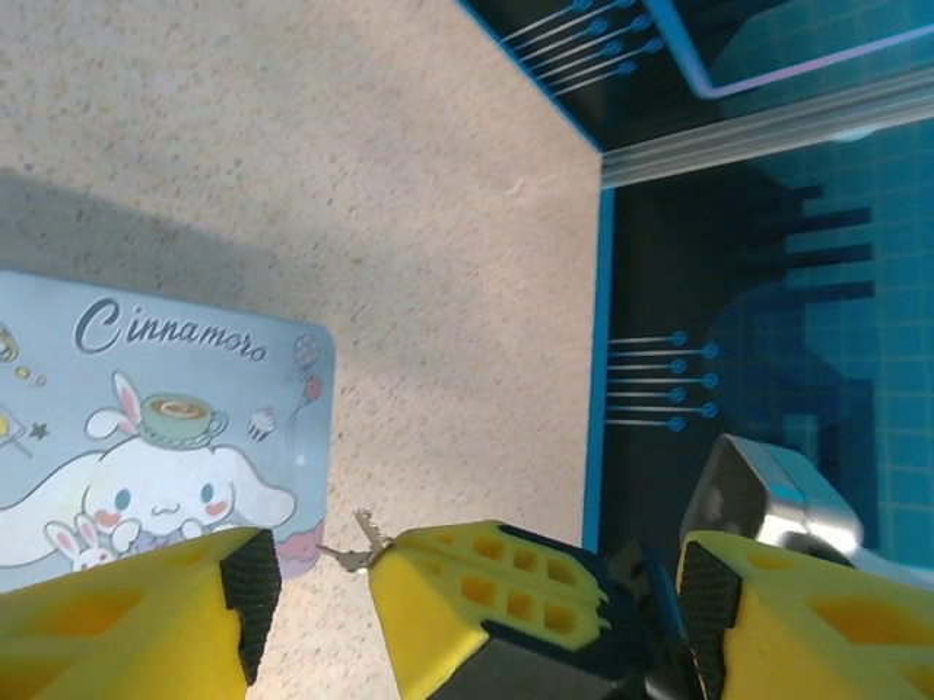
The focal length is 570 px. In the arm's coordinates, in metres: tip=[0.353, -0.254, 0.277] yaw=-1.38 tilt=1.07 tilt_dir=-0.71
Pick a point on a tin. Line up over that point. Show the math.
Tin: pixel (145, 438)
Spot straight below the gripper: (49, 474)
Error right in the image ≈ 0.032 m
Error up in the image ≈ 0.011 m
Image right, in the arm's axes = (cos(yaw), sin(yaw)) = (cos(-1.38), sin(-1.38)) = (0.190, -0.982)
Image up, in the arm's axes = (-sin(yaw), cos(yaw)) = (0.982, 0.190)
Move = error right · image right + error up · image up = 0.032 · (0.190, -0.982) + 0.011 · (0.982, 0.190) = (0.017, -0.029) m
Goal = tip + move = (0.353, -0.254) + (0.017, -0.029) = (0.370, -0.283) m
Length of the move = √(0.017² + (-0.029)²) = 0.034 m
Lined up before moving (within 0.02 m)? 0.034 ≥ 0.02, so no
